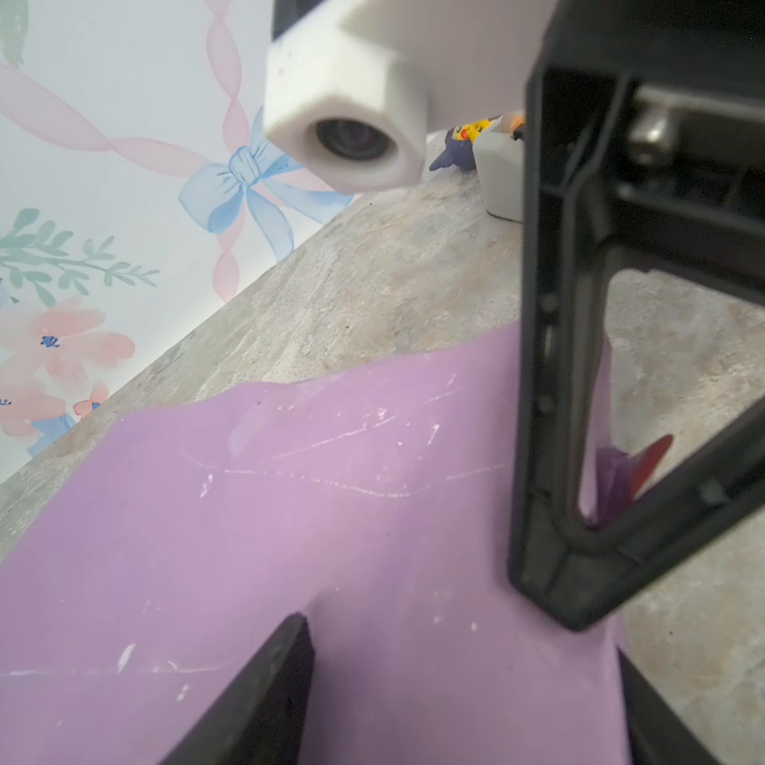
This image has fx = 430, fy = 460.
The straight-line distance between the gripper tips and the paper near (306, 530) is 4.6 cm.
